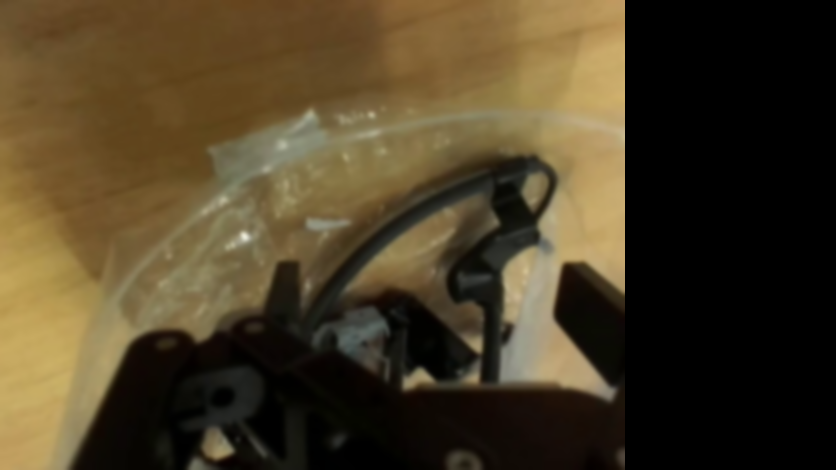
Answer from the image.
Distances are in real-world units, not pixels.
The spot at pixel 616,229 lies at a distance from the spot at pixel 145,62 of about 25.6cm.
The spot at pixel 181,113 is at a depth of 15.8cm.
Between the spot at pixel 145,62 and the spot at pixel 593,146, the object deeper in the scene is the spot at pixel 593,146.
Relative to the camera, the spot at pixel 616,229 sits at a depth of 26.2cm.
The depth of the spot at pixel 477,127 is 19.4cm.
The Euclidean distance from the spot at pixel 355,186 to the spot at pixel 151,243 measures 8.1cm.
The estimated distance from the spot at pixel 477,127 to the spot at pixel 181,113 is 11.6cm.
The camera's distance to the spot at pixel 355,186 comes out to 19.4cm.
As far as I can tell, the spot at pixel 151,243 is 18.2cm from the camera.
